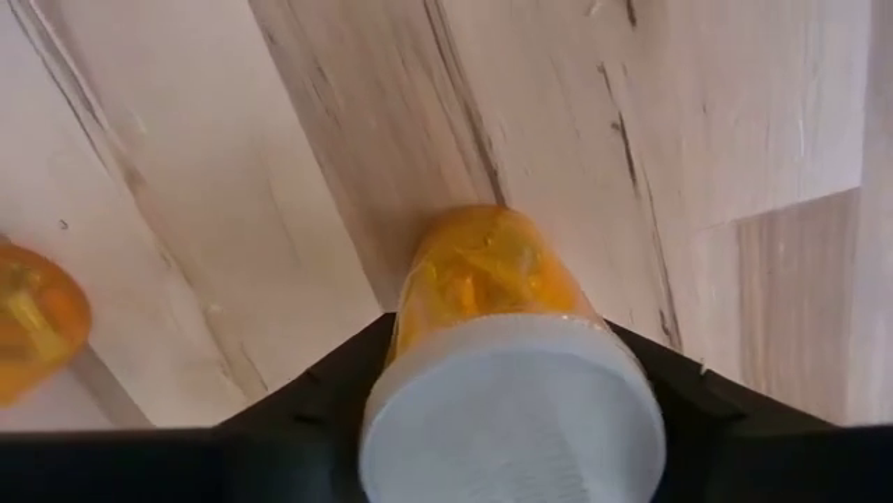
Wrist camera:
> camera-relative depth of the orange bottle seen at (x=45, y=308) versus the white cap seen at (x=512, y=412): closer or farther?
Farther
> For the white cap seen at (x=512, y=412) to end up at the orange bottle, does it shift right or left?
Left
